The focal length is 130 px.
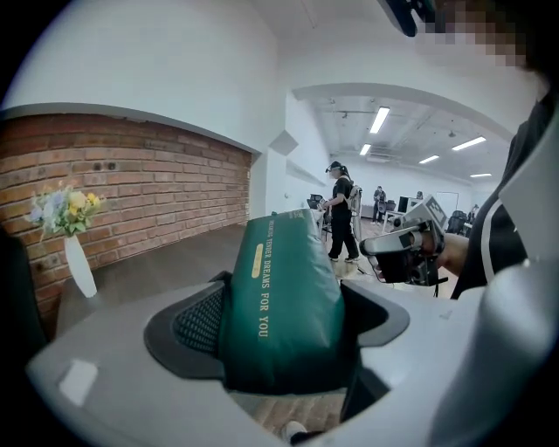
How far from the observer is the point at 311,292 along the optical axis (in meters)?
0.065

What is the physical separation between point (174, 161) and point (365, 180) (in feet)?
18.584

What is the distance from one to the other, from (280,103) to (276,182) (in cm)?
75.0

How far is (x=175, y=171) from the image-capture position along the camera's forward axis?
1.985 feet

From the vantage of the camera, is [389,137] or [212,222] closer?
[212,222]

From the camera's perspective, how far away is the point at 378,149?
3851 millimetres

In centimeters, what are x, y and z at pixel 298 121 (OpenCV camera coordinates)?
(18.1, -106.7, 120.4)

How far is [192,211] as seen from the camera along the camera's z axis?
75.3 centimetres

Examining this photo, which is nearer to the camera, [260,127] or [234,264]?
[234,264]

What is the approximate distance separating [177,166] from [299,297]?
34.94 inches

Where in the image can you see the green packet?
(278,261)

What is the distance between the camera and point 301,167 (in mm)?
2096

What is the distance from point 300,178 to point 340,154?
3.369m

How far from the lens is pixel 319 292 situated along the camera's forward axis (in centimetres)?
6.4

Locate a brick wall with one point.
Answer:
[141, 189]

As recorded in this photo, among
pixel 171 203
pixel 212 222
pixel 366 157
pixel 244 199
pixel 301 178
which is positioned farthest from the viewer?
pixel 366 157

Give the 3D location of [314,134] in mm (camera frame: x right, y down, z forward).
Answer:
(737, -1910, 2547)

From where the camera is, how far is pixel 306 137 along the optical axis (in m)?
2.099

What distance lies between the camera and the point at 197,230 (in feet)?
2.644
